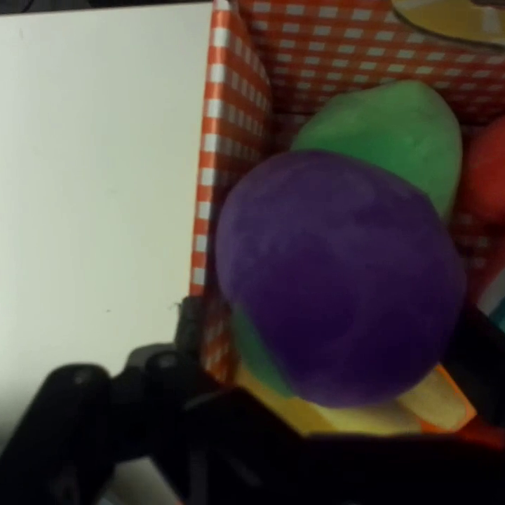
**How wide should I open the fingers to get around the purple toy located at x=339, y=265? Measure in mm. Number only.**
60

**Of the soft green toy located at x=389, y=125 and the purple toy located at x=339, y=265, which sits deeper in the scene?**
soft green toy

